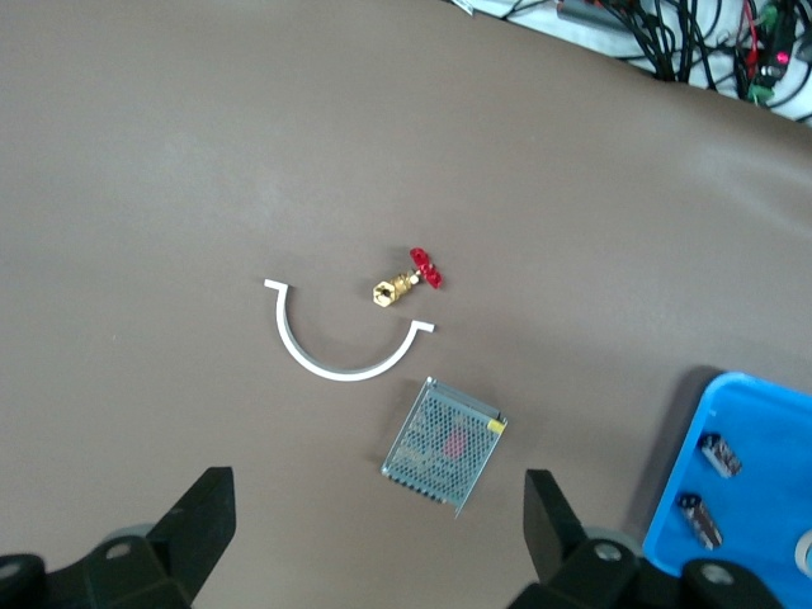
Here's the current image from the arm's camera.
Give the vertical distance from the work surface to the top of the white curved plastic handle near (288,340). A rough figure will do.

about 23 millimetres

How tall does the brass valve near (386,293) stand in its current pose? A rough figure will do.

about 45 millimetres

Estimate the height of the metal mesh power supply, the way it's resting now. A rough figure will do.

about 40 millimetres

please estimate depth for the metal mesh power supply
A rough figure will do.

about 560 millimetres

